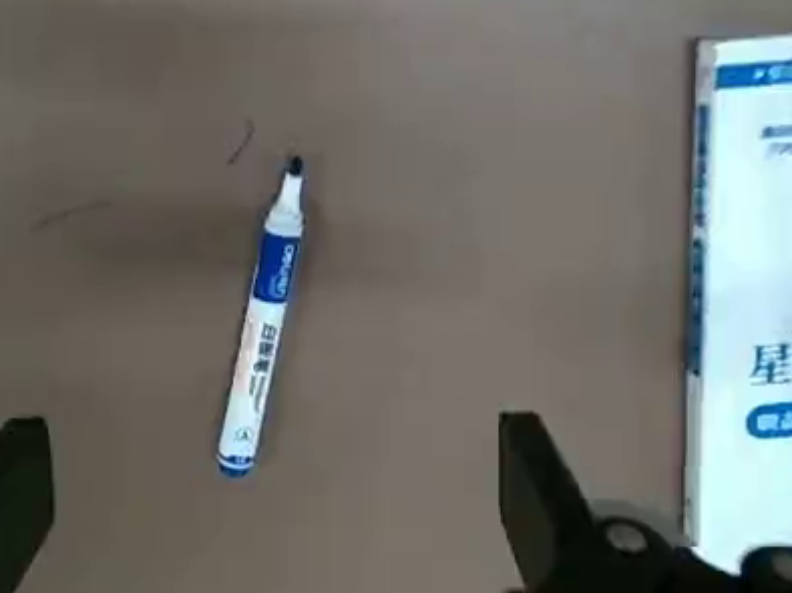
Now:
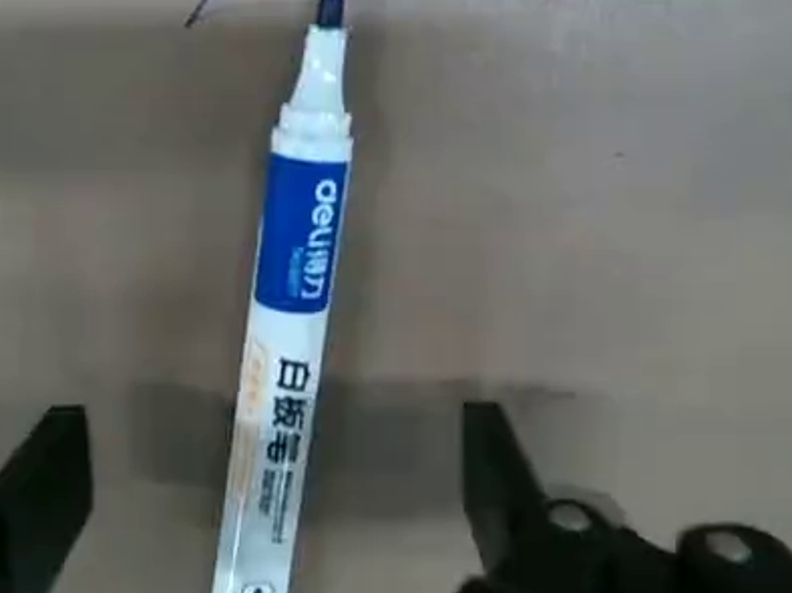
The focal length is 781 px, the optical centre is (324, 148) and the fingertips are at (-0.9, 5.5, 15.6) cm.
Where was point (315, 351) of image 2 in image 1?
[279, 321]
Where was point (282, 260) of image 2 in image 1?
[267, 280]
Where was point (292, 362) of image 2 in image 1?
[269, 325]
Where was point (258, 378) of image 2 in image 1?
[252, 333]
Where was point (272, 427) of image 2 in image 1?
[257, 356]
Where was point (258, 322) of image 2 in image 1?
[253, 307]
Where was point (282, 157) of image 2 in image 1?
[270, 234]
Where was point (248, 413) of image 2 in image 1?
[246, 349]
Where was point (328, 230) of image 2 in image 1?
[289, 266]
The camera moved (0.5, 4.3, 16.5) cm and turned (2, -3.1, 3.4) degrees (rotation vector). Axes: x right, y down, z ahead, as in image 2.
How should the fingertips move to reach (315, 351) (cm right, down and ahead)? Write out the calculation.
Same point in image 1: (279, 321)
Lens distortion: small
Without the rotation = (279, 321) rotated by (-2, 3.1, -3.4) degrees = (332, 351)
Disparity in x = 332 − 315 = 17 px
Pixels from centre = 332 − 324 = 8 px
Depth = (focal length × move right − pixels from centre × move ahead) / disparity = (781 × 0.5 − 8 × 16.5) / 17 = (390.5 − 132) / 17 = 258.5 / 17 = 15.2 cm
Right of the camera = (x − centre x) × depth / focal length = (315 − 324) × 15.2 / 781 = -0.2 cm
Down from the camera = (y − centre y) × depth / focal length = (351 − 148) × 15.2 / 781 = 4.0 cm
From the fingertips = (right, down, depth) − fingertips = (-0.2, 4.0, 15.2) − (-0.9, 5.5, 15.6) = (0.7, -1.5, -0.4) cm
Would closing now pinch that exact spot? maybe
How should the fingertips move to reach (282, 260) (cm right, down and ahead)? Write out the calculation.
Same point in image 1: (267, 280)
Lens distortion: small
Without the rotation = (267, 280) rotated by (-2, 3.1, -3.4) degrees = (318, 310)
Disparity in y = 310 − 260 = 50 px
Pixels from centre = 310 − 148 = 162 px
Depth = (focal length × move down − pixels from centre × move ahead) / disparity = (781 × 4.3 − 162 × 16.5) / 50 = (3358.3 − 2673) / 50 = 685.3 / 50 = 13.7 cm
Right of the camera = (x − centre x) × depth / focal length = (282 − 324) × 13.7 / 781 = -0.7 cm
Down from the camera = (y − centre y) × depth / focal length = (260 − 148) × 13.7 / 781 = 2.0 cm
From the fingertips = (right, down, depth) − fingertips = (-0.7, 2.0, 13.7) − (-0.9, 5.5, 15.6) = (0.2, -3.5, -1.9) cm
Would closing now pinch that exact spot? no
